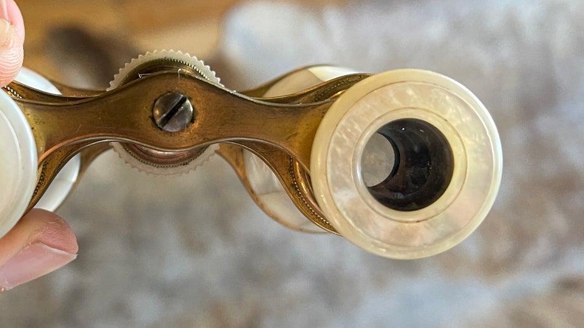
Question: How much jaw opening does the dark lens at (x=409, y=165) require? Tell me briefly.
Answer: 13mm, roughly.

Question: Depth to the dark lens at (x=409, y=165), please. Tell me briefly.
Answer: 175mm from the camera.

